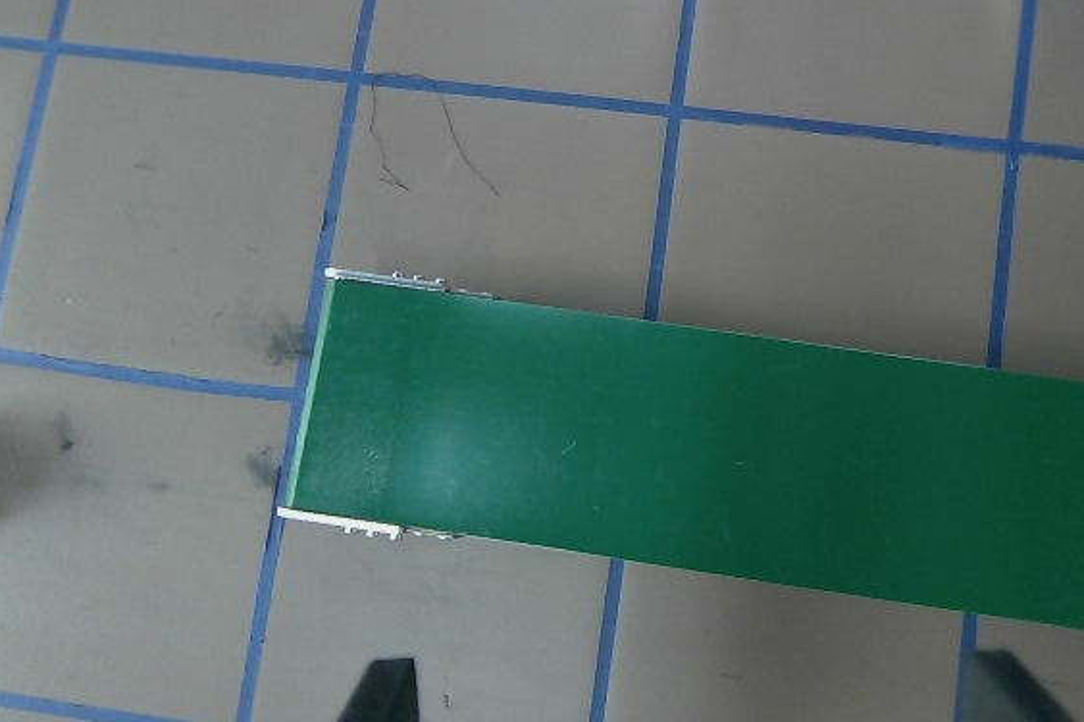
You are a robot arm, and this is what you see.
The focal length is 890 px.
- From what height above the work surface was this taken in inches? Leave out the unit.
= 24.7
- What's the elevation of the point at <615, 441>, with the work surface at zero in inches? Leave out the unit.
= 2.8
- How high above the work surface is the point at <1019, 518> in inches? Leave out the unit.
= 2.9
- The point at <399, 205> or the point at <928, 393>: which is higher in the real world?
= point at <928, 393>
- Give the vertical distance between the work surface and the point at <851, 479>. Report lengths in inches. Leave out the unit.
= 2.9
